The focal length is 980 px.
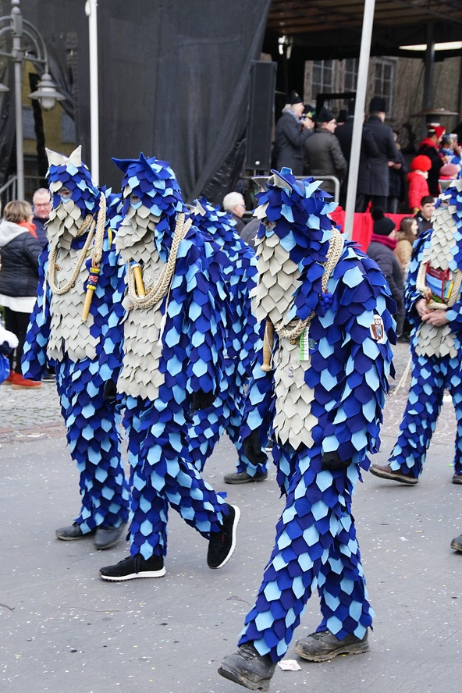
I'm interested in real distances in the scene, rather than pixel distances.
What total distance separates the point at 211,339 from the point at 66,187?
127 cm

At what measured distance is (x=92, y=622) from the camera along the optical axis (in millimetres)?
4356

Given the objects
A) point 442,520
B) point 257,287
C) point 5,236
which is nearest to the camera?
point 257,287

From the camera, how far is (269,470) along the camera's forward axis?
7349 millimetres

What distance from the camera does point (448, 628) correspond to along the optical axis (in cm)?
431

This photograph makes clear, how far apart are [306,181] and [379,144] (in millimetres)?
9772

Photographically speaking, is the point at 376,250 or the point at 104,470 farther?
the point at 376,250

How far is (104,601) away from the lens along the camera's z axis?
4.60 m

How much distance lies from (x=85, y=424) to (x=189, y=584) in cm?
108

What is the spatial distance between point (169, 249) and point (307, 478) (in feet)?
5.42

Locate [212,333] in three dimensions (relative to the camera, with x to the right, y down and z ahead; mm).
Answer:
(-91, -64, 4861)

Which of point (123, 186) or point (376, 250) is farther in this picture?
point (376, 250)

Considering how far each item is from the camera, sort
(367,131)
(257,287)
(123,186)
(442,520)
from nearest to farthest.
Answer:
(257,287)
(123,186)
(442,520)
(367,131)

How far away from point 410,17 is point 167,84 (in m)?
6.72

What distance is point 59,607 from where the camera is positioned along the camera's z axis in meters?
4.54

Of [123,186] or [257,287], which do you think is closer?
[257,287]

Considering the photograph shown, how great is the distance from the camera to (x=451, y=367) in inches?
264

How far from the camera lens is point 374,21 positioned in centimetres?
1789

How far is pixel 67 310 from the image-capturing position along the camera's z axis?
5434 millimetres

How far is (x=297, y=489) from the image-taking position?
372cm

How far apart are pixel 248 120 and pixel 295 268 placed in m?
8.14

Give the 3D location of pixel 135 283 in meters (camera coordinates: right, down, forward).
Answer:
(-0.48, -0.32, 4.97)

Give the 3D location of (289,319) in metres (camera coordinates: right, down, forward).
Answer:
(0.23, -0.11, 3.83)
